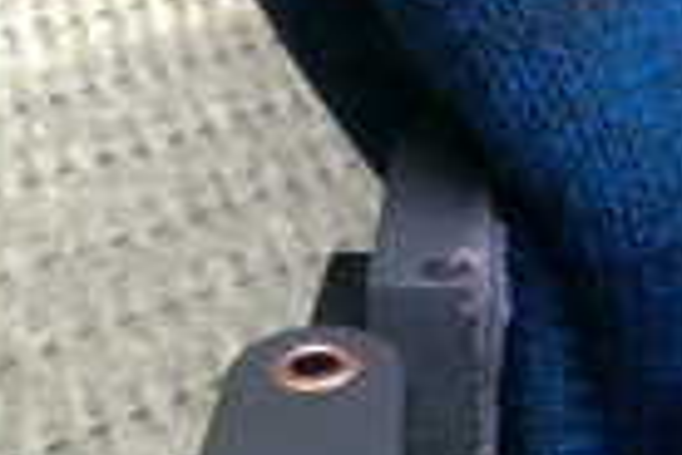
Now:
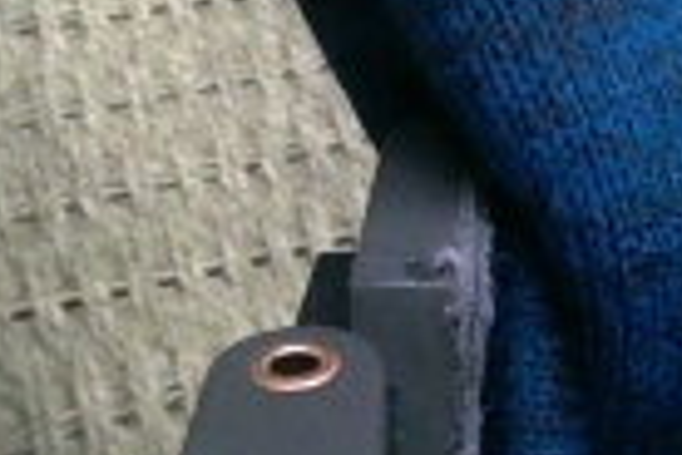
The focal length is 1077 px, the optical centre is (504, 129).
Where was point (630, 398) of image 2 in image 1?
moved
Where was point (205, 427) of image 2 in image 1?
on the gripper
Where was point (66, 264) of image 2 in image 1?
out of view
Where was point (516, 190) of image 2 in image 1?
on the gripper
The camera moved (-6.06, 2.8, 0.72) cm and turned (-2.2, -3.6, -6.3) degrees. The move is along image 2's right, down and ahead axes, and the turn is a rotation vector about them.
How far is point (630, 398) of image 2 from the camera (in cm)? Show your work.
Match in image 1: it moved, so can't triangulate
Depth: about 8.8 cm
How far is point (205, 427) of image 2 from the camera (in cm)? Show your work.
Match in image 1: it moves with the camera, so can't triangulate
Depth: about 6.2 cm
